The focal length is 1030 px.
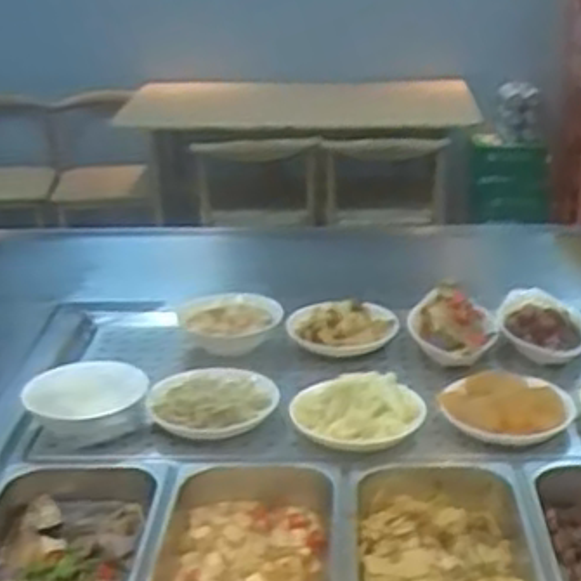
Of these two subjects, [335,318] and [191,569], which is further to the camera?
[335,318]

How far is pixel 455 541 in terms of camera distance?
1.037 meters

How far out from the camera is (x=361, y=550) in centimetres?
94.5

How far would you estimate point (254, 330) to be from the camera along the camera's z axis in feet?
4.300

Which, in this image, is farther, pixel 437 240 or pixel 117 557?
pixel 437 240

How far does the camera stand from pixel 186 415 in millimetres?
1106

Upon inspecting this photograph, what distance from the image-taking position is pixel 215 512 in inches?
40.93

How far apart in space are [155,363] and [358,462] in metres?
0.371

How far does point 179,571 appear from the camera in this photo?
960mm

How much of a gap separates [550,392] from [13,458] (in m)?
0.591

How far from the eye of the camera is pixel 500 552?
101.2 cm

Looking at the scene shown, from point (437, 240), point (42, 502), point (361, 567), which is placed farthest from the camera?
point (437, 240)

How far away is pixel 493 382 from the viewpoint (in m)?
1.167

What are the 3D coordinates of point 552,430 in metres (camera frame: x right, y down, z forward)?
(0.283, 0.152, 1.095)

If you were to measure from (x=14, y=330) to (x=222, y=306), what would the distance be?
1.000 feet

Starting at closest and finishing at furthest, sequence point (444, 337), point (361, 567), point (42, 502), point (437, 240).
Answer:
point (361, 567) < point (42, 502) < point (444, 337) < point (437, 240)

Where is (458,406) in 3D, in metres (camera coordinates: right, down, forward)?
(0.187, 0.129, 1.136)

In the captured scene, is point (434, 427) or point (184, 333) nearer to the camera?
point (434, 427)

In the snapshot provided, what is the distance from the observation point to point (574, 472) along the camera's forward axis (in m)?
1.065

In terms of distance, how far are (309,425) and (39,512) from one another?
29.2 cm

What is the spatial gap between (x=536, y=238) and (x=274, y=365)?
0.719 meters

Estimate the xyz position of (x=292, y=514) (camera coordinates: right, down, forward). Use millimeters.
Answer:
(2, 225, 1029)

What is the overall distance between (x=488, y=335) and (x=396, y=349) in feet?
0.404
